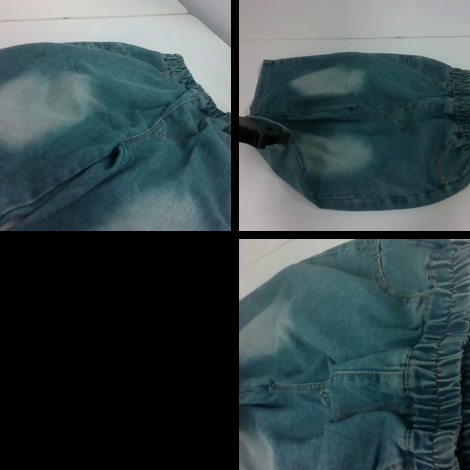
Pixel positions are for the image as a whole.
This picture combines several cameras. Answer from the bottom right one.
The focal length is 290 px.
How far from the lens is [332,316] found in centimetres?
32.7

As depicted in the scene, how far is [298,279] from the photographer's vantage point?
40.8 centimetres

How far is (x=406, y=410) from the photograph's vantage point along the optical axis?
250 mm

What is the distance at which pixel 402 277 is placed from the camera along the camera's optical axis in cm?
28.9

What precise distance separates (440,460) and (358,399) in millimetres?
95

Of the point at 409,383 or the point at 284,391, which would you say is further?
the point at 284,391

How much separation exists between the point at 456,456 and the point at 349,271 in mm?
235

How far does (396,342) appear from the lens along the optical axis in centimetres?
26.3

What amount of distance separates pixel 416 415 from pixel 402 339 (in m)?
0.068

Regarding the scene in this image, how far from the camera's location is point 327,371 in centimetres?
33.9

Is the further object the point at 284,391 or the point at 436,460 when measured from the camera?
the point at 284,391

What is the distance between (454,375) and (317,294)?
201 mm

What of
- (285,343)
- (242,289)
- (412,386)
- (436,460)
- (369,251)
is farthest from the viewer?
(242,289)

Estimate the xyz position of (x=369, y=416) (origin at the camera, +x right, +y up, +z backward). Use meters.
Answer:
(0.013, -0.057, -0.265)

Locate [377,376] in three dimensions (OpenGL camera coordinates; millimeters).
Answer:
(20, -20, -259)

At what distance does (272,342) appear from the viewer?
42.6 centimetres

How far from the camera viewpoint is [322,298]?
0.348 m
